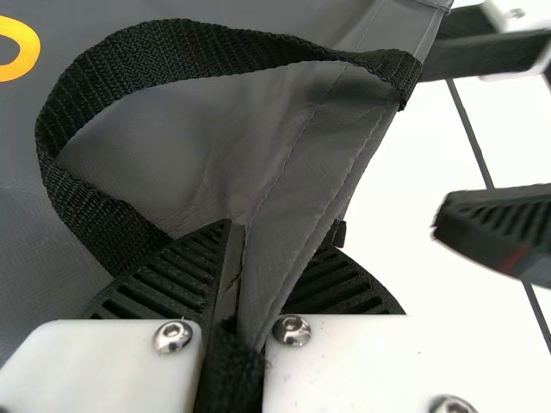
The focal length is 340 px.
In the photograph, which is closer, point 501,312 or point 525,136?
point 501,312

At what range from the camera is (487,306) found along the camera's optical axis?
0.42m

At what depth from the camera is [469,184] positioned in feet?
1.54

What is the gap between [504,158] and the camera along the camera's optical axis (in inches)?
20.40

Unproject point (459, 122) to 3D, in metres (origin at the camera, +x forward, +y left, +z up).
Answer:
(0.500, -0.276, 0.118)

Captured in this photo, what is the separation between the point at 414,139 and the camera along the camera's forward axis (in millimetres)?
455

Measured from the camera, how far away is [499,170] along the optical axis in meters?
0.51

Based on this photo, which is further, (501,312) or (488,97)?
(488,97)

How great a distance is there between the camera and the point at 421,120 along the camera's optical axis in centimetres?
47.0

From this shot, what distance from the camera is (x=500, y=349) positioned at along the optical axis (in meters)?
0.41

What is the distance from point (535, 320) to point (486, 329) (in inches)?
3.76

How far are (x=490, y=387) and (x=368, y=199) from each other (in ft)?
0.87

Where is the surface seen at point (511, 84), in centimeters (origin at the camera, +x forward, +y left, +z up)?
(58.1, -41.3, 20.4)

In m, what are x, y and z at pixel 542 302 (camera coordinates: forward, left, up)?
(0.462, -0.371, -0.141)

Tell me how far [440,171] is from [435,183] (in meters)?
0.02

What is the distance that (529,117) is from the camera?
573mm

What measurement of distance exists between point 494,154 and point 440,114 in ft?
0.37

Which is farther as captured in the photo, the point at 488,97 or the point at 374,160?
the point at 488,97

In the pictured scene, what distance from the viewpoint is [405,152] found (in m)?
0.44

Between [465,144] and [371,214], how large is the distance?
21.7 cm

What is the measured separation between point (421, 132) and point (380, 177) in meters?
0.11
